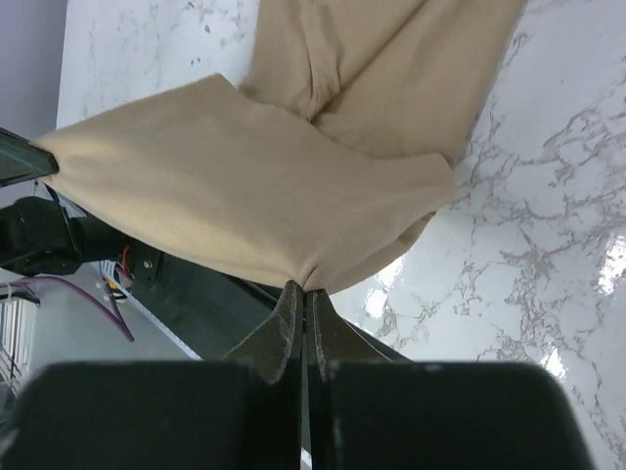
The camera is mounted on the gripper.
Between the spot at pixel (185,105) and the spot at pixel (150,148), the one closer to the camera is the spot at pixel (150,148).
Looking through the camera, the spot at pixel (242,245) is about 6.4 inches away.
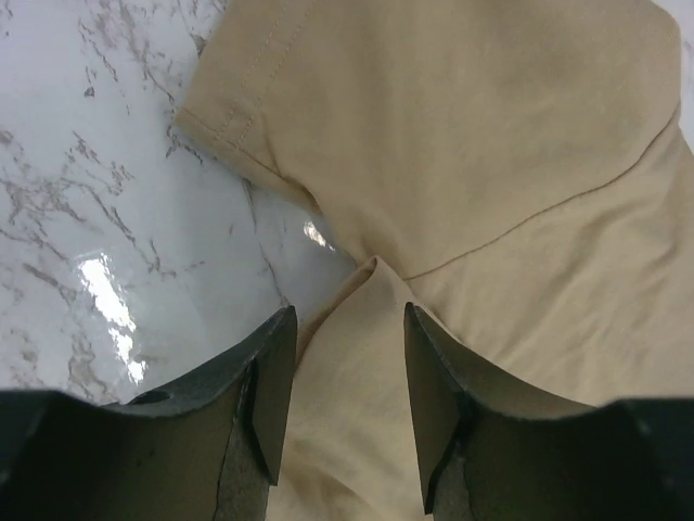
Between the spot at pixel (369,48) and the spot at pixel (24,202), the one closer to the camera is the spot at pixel (24,202).
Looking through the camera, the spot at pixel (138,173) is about 5.4 inches away.
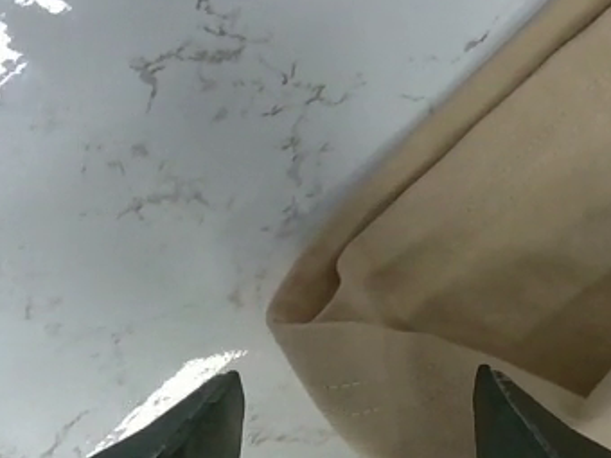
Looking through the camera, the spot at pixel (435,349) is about 6.6 inches away.
